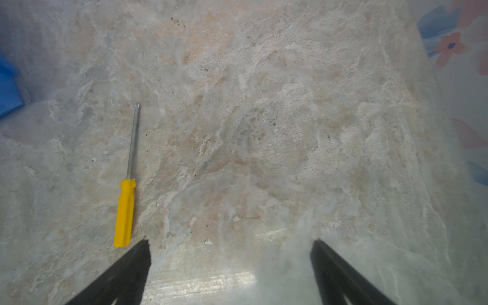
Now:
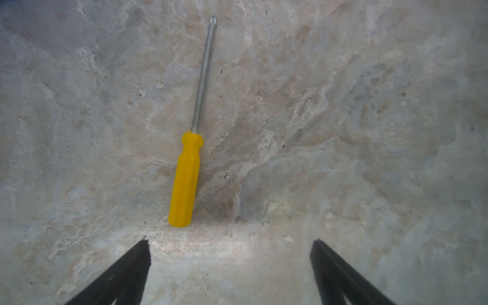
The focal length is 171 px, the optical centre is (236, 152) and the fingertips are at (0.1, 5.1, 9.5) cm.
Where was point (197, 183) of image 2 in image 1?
[133, 214]
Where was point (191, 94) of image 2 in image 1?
[127, 154]
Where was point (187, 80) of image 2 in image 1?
[124, 145]
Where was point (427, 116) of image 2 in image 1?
[294, 135]
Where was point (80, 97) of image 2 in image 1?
[52, 170]
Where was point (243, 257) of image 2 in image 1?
[175, 263]
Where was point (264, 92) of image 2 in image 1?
[177, 142]
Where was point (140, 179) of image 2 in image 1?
[95, 218]
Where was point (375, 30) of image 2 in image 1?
[246, 88]
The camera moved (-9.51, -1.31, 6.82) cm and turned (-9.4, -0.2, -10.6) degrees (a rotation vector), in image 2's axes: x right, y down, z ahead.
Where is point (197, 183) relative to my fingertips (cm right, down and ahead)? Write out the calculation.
Match in image 1: (133, 214)
Lens distortion: small
Without the rotation = (133, 214) rotated by (9.4, 0.2, 10.6) degrees = (131, 165)
Parallax in x = 131 - 197 = -66 px
Pixels from centre = 131 - 236 = -105 px
Depth = (focal length × move right - pixels from centre × move ahead) / parallax = (171 × (-9.51) - (-105) × 6.82) / (-66) = (-1626.21 - (-716.1)) / (-66) = -910.11 / (-66) = 13.8 cm
Right of the camera ≈ -3.2 cm
Down from the camera ≈ 2.3 cm
Offset = (right, down, depth) - fingertips = (-3.2, 2.3, 13.8) - (0.1, 5.1, 9.5) = (-3.3, -2.8, 4.3) cm
Between the fingers? no
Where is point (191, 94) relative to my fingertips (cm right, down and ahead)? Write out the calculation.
Match in image 1: (127, 154)
Lens distortion: small
Without the rotation = (127, 154) rotated by (9.4, 0.2, 10.6) degrees = (130, 105)
Parallax in x = 130 - 191 = -61 px
Pixels from centre = 130 - 236 = -106 px
Depth = (focal length × move right - pixels from centre × move ahead) / parallax = (171 × (-9.51) - (-106) × 6.82) / (-61) = (-1626.21 - (-722.92)) / (-61) = -903.29 / (-61) = 14.8 cm
Right of the camera ≈ -3.9 cm
Down from the camera ≈ -4.7 cm
Offset = (right, down, depth) - fingertips = (-3.9, -4.7, 14.8) - (0.1, 5.1, 9.5) = (-4.0, -9.8, 5.3) cm
Between the fingers? no
